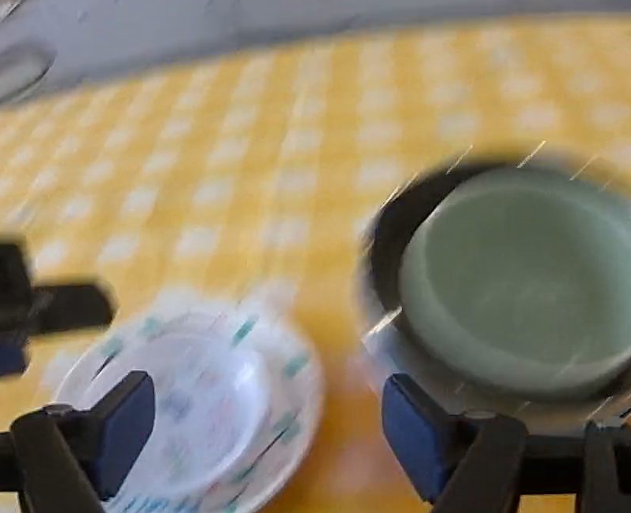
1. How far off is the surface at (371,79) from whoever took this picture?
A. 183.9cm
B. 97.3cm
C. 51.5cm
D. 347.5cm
C
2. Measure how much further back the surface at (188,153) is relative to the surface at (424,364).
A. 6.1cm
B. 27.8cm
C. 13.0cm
B
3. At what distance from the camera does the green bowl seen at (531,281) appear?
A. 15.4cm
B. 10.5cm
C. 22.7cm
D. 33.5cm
C
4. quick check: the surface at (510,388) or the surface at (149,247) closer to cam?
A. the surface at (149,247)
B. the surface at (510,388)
B
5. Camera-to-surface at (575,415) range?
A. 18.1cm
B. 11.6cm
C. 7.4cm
A
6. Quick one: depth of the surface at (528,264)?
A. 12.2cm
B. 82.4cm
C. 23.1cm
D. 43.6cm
C
